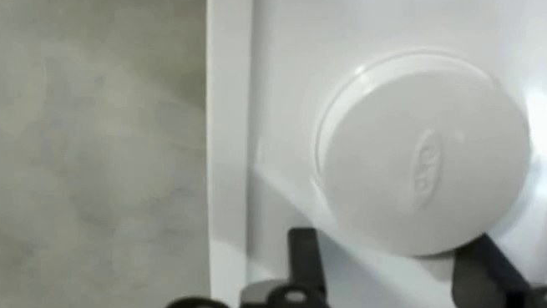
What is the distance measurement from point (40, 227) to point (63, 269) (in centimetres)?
3.1

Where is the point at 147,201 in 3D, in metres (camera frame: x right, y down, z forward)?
(-0.072, 0.028, 0.351)

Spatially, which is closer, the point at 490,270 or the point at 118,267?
the point at 490,270

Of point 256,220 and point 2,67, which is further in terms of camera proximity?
point 2,67

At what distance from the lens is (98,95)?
0.324m

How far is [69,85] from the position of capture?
322mm

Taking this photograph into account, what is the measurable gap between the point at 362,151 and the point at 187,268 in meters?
0.243

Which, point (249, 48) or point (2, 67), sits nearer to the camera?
point (249, 48)

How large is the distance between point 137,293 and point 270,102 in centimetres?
25.9

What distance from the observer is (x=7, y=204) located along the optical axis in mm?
353

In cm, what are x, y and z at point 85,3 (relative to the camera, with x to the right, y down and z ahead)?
(-9.1, -7.2, 30.4)

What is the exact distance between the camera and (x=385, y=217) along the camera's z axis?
0.156 m

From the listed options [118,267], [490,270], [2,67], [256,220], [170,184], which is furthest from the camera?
[118,267]

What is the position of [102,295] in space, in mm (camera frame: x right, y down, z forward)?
(-108, 89, 381)

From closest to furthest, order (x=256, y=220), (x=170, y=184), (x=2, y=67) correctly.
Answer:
1. (x=256, y=220)
2. (x=2, y=67)
3. (x=170, y=184)

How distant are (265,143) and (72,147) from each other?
8.14 inches

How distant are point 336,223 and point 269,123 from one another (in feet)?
0.112

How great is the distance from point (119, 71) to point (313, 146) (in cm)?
18.6

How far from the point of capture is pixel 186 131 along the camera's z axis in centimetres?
33.2

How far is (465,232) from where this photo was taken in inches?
6.17

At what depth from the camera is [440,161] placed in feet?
0.498

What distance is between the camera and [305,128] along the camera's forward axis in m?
0.159

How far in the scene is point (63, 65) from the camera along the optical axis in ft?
1.041
